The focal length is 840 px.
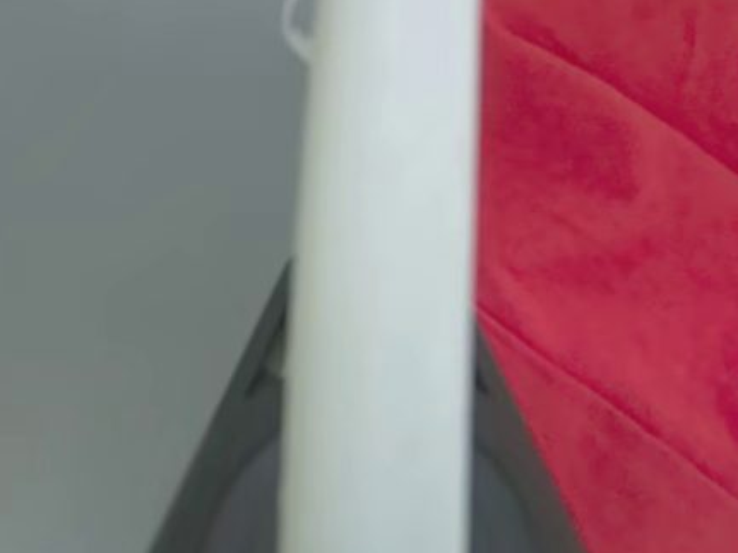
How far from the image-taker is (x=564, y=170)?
4.79 inches

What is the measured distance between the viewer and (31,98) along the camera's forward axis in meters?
0.26

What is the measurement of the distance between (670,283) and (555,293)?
0.02m

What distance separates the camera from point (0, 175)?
0.845 feet

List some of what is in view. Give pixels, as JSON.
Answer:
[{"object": "white handle", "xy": [382, 67]}]

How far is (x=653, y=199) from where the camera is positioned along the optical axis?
121mm

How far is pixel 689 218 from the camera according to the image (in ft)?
0.40

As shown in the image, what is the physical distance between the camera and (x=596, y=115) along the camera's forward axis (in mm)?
120

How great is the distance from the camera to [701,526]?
117 millimetres

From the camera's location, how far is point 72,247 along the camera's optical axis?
26.4 centimetres

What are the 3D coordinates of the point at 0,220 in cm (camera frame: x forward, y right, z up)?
(25.8, -11.5, 1.8)

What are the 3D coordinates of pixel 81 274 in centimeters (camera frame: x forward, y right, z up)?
(26.6, -9.2, 0.1)
